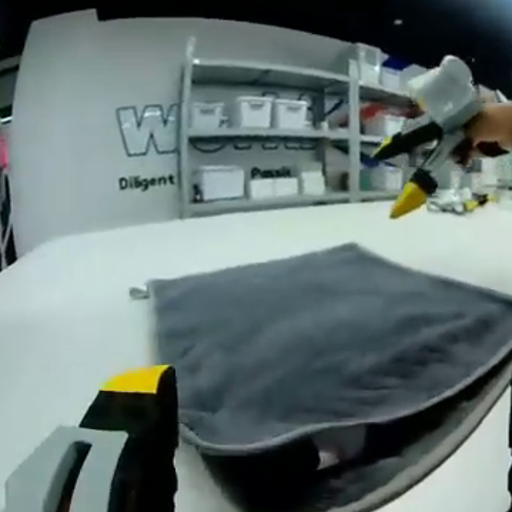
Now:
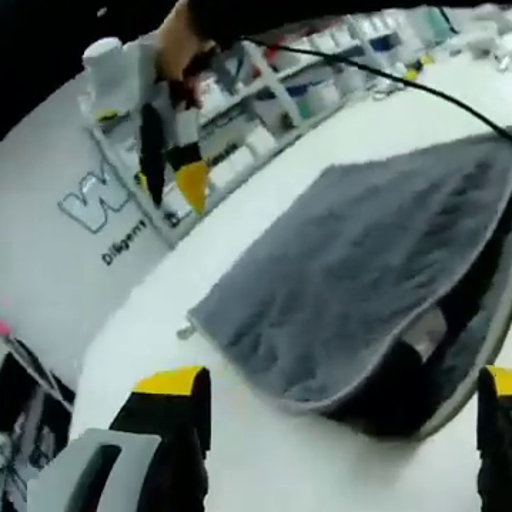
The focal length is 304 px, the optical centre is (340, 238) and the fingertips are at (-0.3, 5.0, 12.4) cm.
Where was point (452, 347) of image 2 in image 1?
[351, 472]
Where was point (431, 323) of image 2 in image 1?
[348, 440]
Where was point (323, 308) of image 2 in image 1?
[263, 363]
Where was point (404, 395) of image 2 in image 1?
[282, 485]
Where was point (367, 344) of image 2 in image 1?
[280, 420]
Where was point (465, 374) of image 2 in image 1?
[348, 502]
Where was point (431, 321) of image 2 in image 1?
[349, 438]
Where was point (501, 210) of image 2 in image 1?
[475, 375]
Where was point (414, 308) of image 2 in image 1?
[341, 417]
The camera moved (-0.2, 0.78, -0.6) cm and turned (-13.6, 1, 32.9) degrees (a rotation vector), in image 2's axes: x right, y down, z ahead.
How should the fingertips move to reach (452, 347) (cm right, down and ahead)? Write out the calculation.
Same point in image 1: (351, 472)
Lens distortion: too large to triangulate
Depth ≈ 14.3 cm
Right of the camera ≈ 5.8 cm
Down from the camera ≈ 5.7 cm
From the fingertips = (right, down, depth) - fingertips = (5.8, 5.7, 14.3) - (-0.3, 5.0, 12.4) = (6.1, 0.7, 1.9) cm
Between the fingers? no
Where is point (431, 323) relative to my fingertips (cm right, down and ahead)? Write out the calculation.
Same point in image 1: (348, 440)
Lens distortion: too large to triangulate
Depth ≈ 14.4 cm
Right of the camera ≈ 4.6 cm
Down from the camera ≈ 4.3 cm
From the fingertips = (right, down, depth) - fingertips = (4.6, 4.3, 14.4) - (-0.3, 5.0, 12.4) = (4.9, -0.7, 2.0) cm
Between the fingers? no
